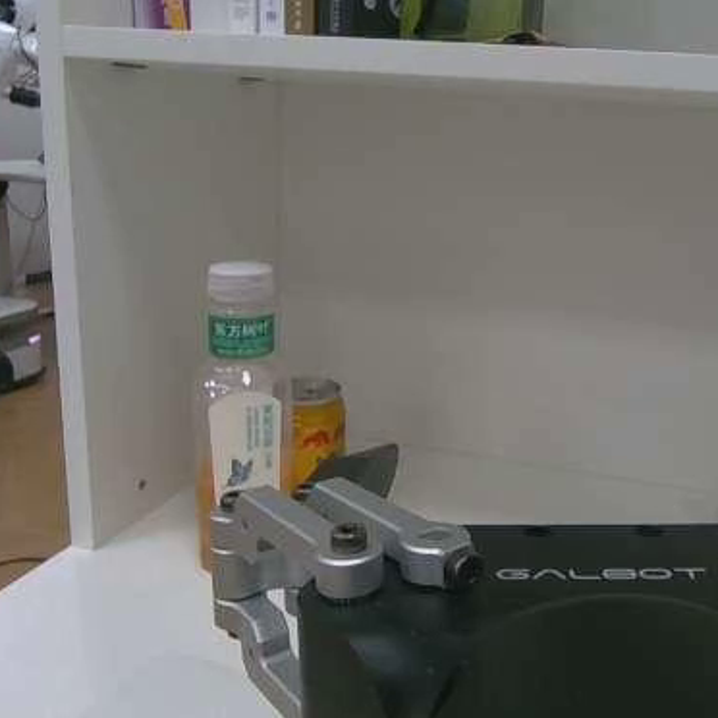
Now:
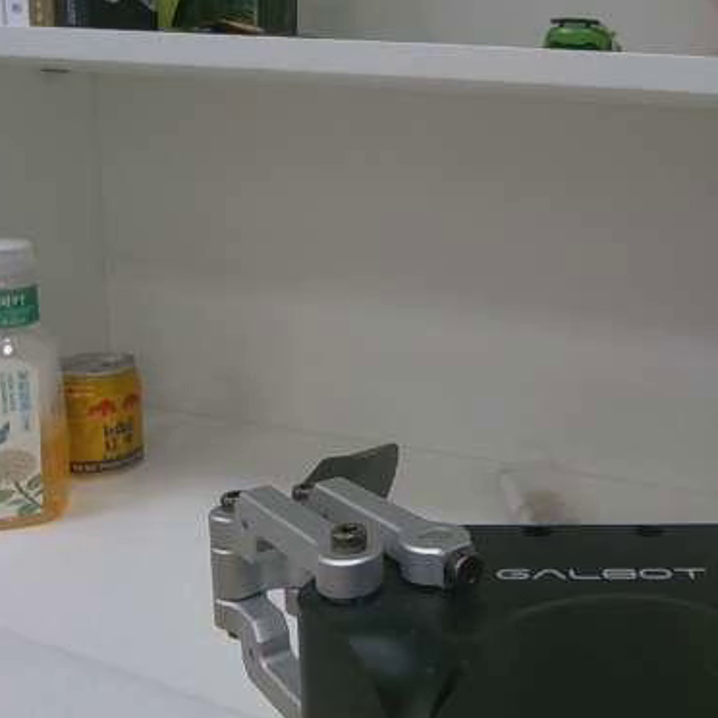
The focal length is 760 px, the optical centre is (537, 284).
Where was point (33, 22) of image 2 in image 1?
[290, 30]
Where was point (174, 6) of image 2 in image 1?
[418, 13]
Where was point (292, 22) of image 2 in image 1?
[538, 27]
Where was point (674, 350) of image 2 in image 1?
out of view
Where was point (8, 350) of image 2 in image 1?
[247, 381]
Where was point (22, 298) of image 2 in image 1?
[265, 326]
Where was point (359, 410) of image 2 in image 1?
[554, 437]
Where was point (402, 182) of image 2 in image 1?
[616, 198]
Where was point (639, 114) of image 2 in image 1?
out of view
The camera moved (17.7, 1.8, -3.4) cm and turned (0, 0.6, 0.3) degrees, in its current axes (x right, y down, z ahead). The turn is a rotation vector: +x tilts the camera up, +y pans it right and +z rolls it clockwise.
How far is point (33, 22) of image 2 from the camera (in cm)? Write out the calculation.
In image 1: (290, 30)
Lens distortion: small
Corrected for the turn = (290, 30) rotated by (0, -0.6, -0.3) degrees = (280, 30)
Disparity in x = 280 − 33 = 247 px
Pixels from centre = 280 − 537 = -257 px
Depth = (focal length × move right − pixels from centre × move ahead) / disparity = (760 × 17.7 − (-257) × (-3.4)) / 247 = (13452 − 873.8) / 247 = 12578.2 / 247 = 50.9 cm
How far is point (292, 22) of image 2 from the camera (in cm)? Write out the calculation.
In image 1: (538, 27)
Lens distortion: small
Corrected for the turn = (538, 27) rotated by (0, -0.6, -0.3) degrees = (529, 27)
Disparity in x = 529 − 292 = 237 px
Pixels from centre = 529 − 537 = -8 px
Depth = (focal length × move right − pixels from centre × move ahead) / disparity = (760 × 17.7 − (-8) × (-3.4)) / 237 = (13452 − 27.2) / 237 = 13424.8 / 237 = 56.6 cm
